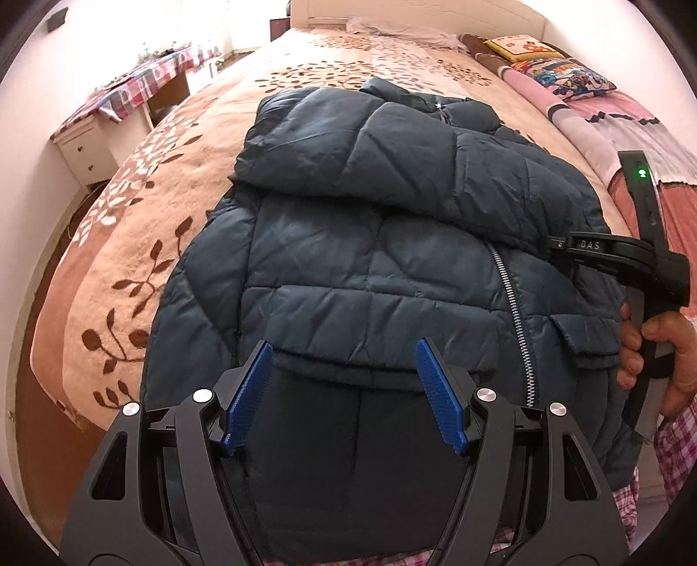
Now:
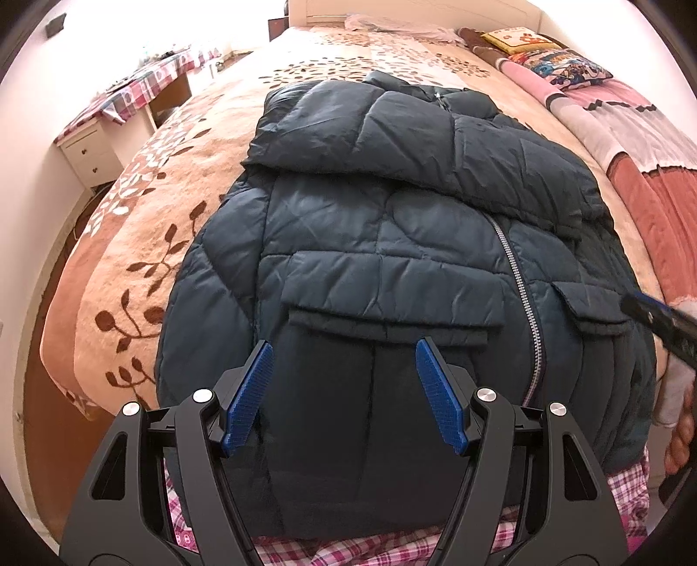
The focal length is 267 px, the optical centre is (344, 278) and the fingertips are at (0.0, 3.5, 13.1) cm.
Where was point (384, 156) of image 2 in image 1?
[376, 178]
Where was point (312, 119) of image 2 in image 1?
[302, 133]
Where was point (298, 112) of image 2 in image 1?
[288, 124]
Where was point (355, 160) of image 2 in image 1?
[344, 182]
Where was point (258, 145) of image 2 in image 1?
[245, 160]
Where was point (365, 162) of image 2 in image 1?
[356, 184]
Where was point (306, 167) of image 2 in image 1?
[291, 189]
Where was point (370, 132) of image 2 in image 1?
[363, 150]
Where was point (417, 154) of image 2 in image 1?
[413, 176]
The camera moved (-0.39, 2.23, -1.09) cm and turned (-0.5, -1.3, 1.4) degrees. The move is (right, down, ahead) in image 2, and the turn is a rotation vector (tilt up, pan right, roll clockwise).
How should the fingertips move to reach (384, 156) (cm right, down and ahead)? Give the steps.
In image 1: (376, 178)
Lens distortion: too large to triangulate
Estimated depth ≈ 21.8 cm
Right of the camera ≈ 3.5 cm
Down from the camera ≈ -10.9 cm
Offset = (right, down, depth) - fingertips = (3.5, -10.9, 21.8) - (0.0, 3.5, 13.1) = (3.5, -14.4, 8.7) cm
Between the fingers? no
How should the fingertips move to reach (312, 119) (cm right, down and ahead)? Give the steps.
In image 1: (302, 133)
Lens distortion: too large to triangulate
Estimated depth ≈ 23.2 cm
Right of the camera ≈ -3.3 cm
Down from the camera ≈ -16.0 cm
Offset = (right, down, depth) - fingertips = (-3.3, -16.0, 23.2) - (0.0, 3.5, 13.1) = (-3.3, -19.5, 10.1) cm
Between the fingers? no
